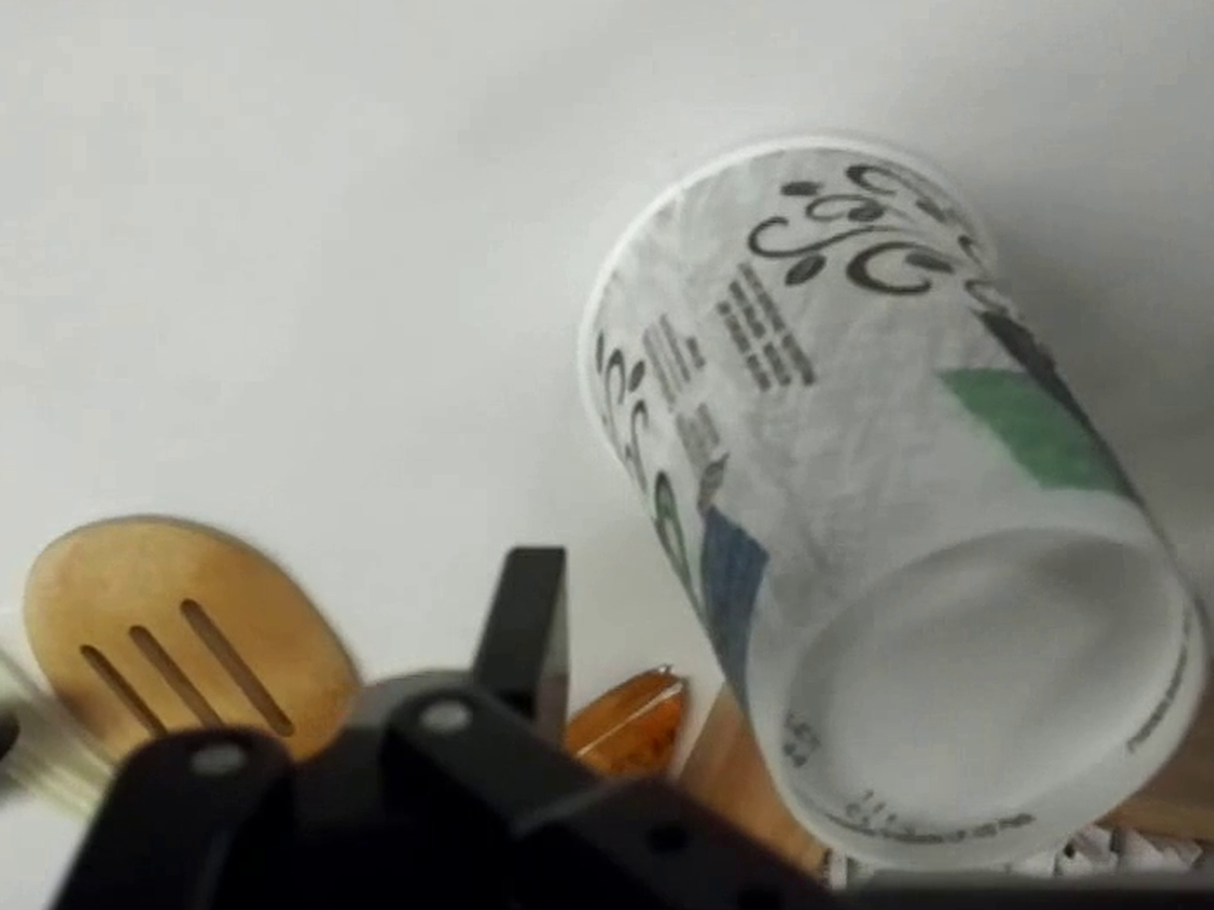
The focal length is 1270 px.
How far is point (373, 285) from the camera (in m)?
0.241
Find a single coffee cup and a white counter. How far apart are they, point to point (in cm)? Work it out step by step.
Single coffee cup: at (878, 460), depth: about 17.3 cm
White counter: at (239, 287), depth: about 23.8 cm
Difference across the image: about 11.4 cm
Depth difference = 23.8 - 17.3 = 6.5 cm
Total distance = sqrt(difference across the image^2 + depth difference^2) = sqrt(11.4^2 + 6.5^2) = 13.1 cm
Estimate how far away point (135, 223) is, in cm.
22.9
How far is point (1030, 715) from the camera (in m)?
0.178
